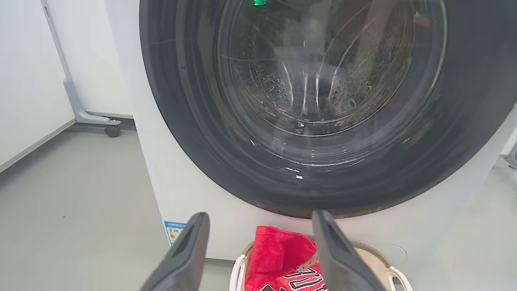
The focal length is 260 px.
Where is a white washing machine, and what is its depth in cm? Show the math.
Position in the image: (322, 100)
Edges: (137, 129), (513, 129)
Span in the image = 513 - 137 = 376 px
Actual span ~ 56.1 cm
Depth = focal length * actual span / span in the image = 260 * 56.1 / 376 = 38.8 cm
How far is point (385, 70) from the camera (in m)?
0.367
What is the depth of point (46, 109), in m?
0.920
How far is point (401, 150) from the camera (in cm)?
37.6
